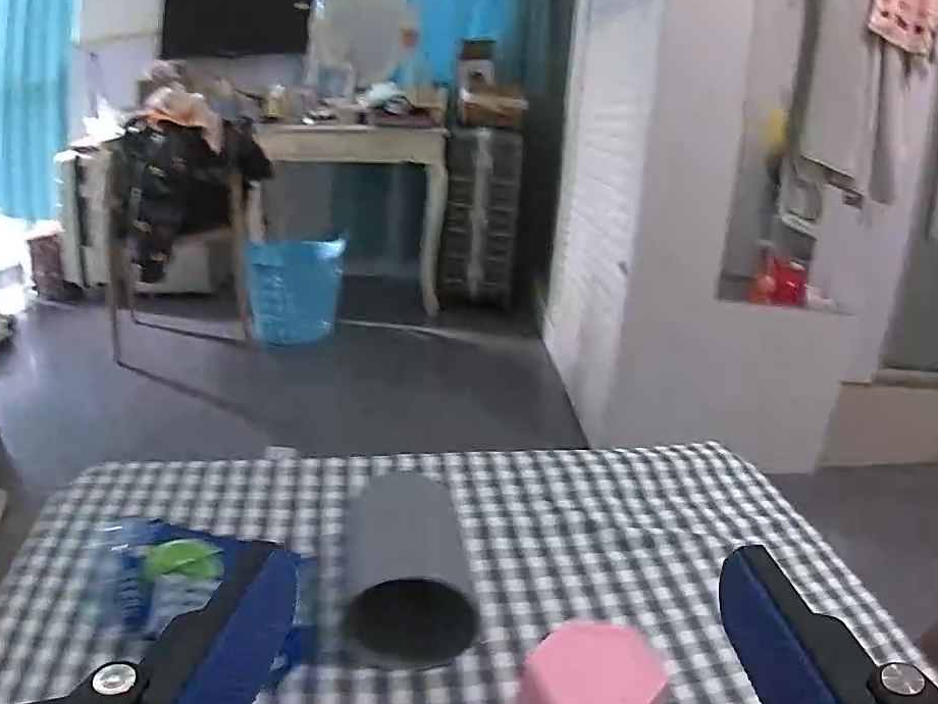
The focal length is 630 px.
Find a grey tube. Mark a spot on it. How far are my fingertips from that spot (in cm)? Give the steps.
Where the fingertips would meet: at (504, 547), depth ≈ 13.1 cm
Grey tube: at (407, 570), depth ≈ 28.7 cm
Ahead = object depth - fingertip depth = 28.7 - 13.1 = 15.6 cm
Right of the fingertips ≈ -4.6 cm
Down from the fingertips ≈ 5.4 cm
Total distance = √(ahead² + right² + down²) = √(15.6² + (-4.6)² + 5.4²) = 17.1 cm
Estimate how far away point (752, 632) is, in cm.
9.6
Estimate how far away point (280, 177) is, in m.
2.461
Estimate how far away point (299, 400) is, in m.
1.683
